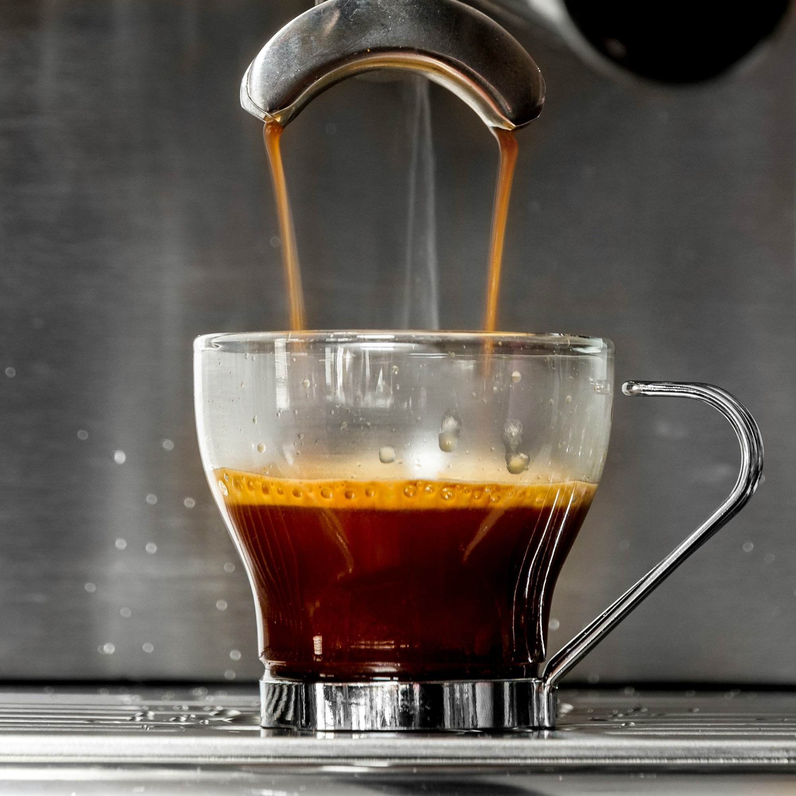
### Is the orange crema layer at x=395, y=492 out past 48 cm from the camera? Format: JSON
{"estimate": false}

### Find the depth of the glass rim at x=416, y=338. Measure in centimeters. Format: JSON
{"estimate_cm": 29}

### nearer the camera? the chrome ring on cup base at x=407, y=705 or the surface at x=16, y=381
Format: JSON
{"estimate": "chrome ring on cup base at x=407, y=705"}

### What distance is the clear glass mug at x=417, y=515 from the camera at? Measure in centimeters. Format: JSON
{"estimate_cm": 29}

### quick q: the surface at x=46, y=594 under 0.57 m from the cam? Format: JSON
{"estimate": true}

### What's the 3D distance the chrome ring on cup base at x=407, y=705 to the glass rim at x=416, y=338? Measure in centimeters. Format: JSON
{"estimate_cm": 6}

